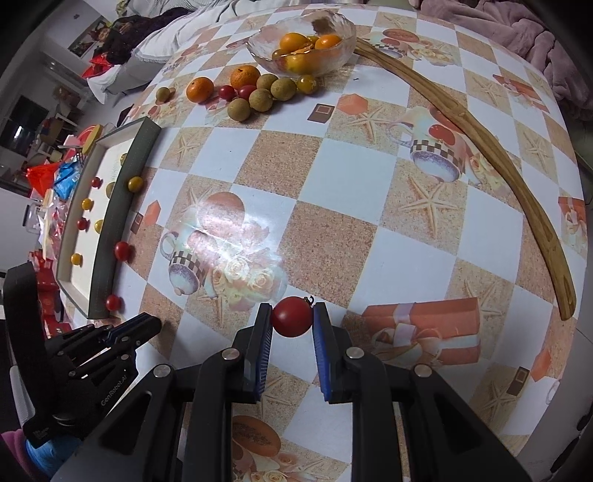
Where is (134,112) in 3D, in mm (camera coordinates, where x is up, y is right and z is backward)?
(287, -321, -316)

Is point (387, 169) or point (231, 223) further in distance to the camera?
point (231, 223)

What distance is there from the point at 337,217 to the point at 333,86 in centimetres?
15.0

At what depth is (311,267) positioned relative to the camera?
0.547 ft

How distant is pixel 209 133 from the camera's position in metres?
0.225

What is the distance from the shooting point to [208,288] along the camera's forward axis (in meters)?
0.189

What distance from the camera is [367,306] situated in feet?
0.493

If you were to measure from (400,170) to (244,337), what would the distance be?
16.3 centimetres

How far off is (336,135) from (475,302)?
179 millimetres

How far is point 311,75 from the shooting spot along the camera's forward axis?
17.9 cm

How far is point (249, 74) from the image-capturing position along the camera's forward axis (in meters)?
0.197

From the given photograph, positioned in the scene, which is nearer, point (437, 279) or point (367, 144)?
point (437, 279)

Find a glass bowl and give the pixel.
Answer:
(342, 48)

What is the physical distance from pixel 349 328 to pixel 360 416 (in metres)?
0.110

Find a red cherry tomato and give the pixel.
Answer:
[292, 317]

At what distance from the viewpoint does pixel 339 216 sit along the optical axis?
0.167 m

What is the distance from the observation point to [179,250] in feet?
0.675

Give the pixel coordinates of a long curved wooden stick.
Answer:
[516, 176]

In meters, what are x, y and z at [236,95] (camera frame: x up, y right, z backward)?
(0.192, -0.066, -0.224)
